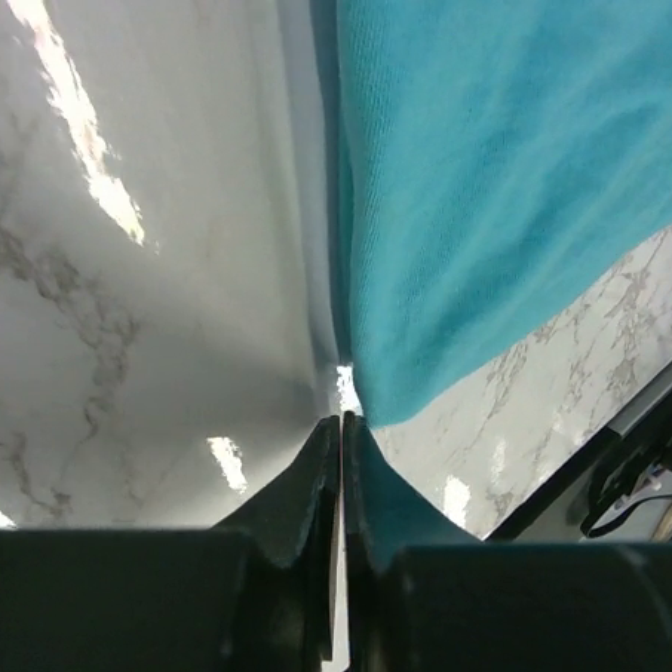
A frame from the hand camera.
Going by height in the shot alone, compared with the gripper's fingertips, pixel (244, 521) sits lower.
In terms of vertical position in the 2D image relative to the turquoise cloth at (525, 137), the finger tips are further down.
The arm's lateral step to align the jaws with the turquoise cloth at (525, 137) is 1.8 in to the right.
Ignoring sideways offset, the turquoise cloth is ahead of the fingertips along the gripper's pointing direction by 2.1 in.
